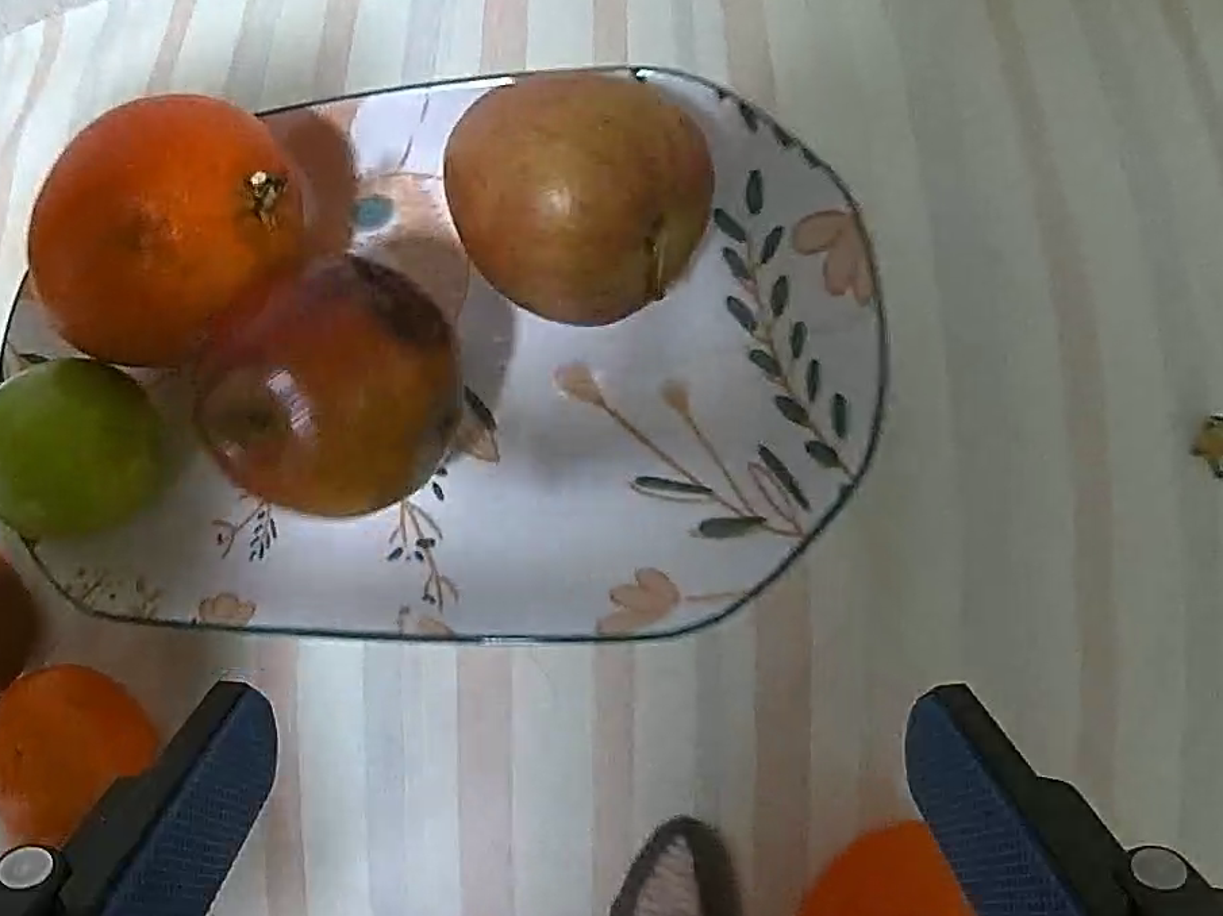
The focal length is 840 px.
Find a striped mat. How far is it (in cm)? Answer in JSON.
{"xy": [1134, 218], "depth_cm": 22.3}
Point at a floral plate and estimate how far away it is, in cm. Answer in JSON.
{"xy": [768, 408], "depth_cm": 21.7}
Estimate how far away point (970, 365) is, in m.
0.22
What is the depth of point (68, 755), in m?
0.20
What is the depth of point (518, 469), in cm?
22.8
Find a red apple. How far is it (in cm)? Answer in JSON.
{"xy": [330, 387], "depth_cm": 18.0}
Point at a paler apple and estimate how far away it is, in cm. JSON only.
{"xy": [579, 192], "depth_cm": 17.8}
